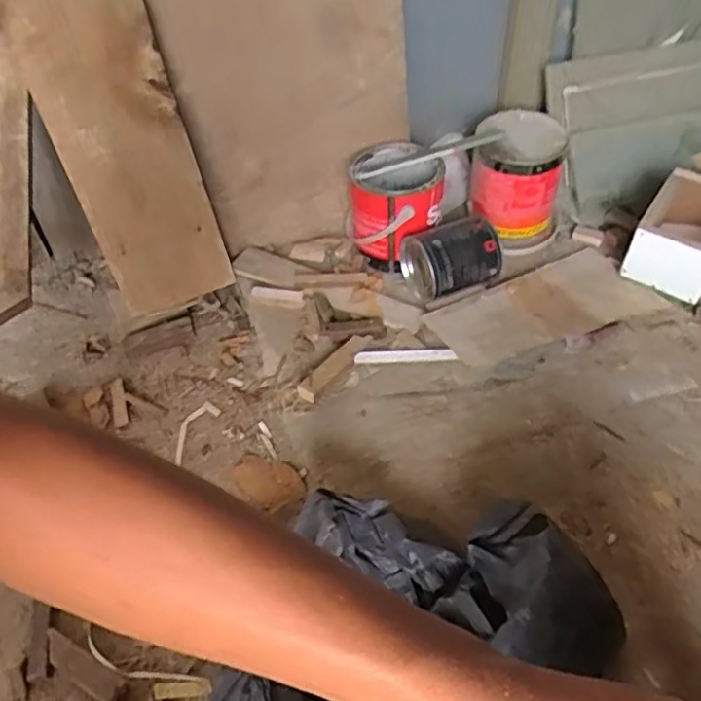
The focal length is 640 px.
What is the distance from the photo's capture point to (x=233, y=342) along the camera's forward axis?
1.04m

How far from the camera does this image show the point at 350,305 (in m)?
1.04

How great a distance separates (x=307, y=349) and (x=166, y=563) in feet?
2.42

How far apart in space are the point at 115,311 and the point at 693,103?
1073 mm

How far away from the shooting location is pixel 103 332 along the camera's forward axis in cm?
106.2

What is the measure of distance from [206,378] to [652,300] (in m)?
0.71

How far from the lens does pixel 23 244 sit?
3.068 ft

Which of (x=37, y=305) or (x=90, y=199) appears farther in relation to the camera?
(x=37, y=305)

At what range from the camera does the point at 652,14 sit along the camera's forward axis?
1.14 meters

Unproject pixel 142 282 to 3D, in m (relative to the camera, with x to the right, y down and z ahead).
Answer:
(-0.335, -0.109, 1.035)

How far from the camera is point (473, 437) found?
0.84 meters

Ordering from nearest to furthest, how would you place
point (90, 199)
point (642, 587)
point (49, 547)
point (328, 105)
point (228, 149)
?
point (49, 547) → point (642, 587) → point (90, 199) → point (328, 105) → point (228, 149)

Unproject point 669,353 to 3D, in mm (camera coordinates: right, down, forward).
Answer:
(462, 5, 931)

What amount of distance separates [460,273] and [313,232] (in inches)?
11.86

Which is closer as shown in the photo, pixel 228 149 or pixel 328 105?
pixel 328 105

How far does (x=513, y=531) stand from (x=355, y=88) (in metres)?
0.72

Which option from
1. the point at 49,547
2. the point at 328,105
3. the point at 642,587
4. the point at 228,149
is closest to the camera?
the point at 49,547

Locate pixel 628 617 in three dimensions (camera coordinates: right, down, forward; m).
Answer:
(0.298, 0.287, 0.689)

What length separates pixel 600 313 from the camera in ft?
3.23

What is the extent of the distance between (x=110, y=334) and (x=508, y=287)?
65.3cm

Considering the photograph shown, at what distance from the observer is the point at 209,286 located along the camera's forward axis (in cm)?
106.4

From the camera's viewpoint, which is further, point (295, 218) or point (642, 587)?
point (295, 218)

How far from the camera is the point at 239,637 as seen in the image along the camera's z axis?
0.25 m
